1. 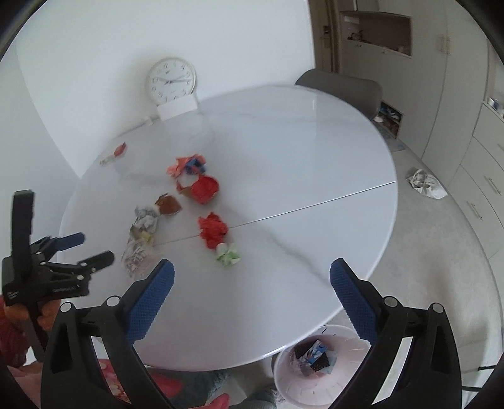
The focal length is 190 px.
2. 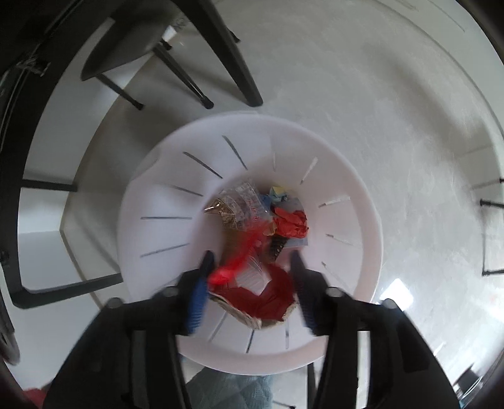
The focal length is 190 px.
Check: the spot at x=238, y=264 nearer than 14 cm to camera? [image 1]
No.
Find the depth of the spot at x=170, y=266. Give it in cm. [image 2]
Around 23.6 cm.
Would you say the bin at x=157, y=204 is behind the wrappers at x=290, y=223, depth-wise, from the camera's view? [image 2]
No.
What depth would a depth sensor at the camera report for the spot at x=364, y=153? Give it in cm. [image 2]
Around 60.3 cm.
